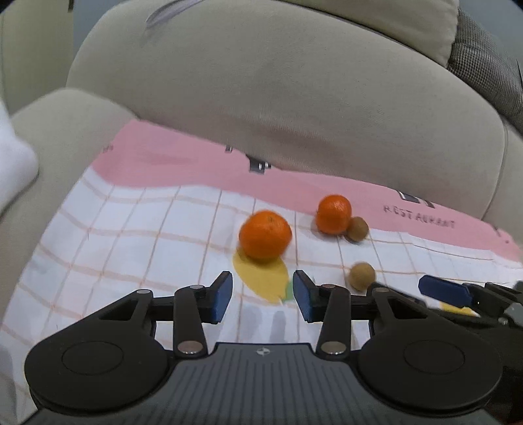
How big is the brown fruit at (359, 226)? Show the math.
Real size ≈ 2.9 cm
Opposite edges: (353, 242), (363, 218)
Apparent size = √((363 - 353)² + (242 - 218)²) = 26 px
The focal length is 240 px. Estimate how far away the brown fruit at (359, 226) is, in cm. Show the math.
Depth = focal length × real size / apparent size = 240 × 2.9 / 26 = 26.8 cm
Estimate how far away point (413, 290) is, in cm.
22.2
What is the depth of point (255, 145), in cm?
37.2
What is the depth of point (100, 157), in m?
0.269
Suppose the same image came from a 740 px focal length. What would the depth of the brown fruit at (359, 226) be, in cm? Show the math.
Depth = focal length × real size / apparent size = 740 × 2.9 / 26 = 82.5 cm
